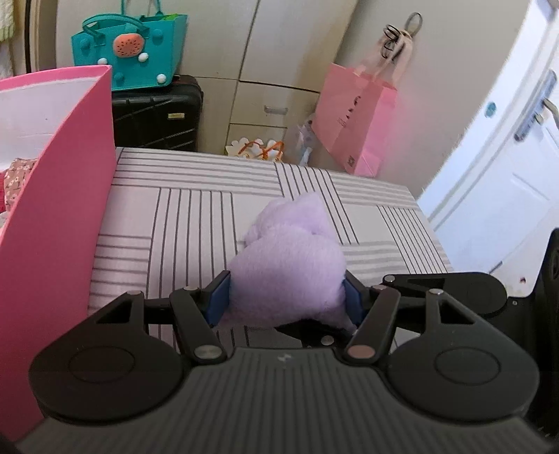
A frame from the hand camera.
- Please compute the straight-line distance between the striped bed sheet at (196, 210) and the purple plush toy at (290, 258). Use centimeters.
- 13.3 centimeters or so.
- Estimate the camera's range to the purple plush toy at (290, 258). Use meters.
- About 0.128 meters from the camera.
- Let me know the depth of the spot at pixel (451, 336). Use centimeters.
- 5.6 centimeters or so.
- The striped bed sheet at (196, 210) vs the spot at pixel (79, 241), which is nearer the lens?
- The spot at pixel (79, 241) is the nearer one.
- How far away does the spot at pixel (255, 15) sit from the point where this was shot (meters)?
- 0.673 meters.
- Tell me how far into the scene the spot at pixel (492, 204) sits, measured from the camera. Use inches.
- About 23.6 inches from the camera.
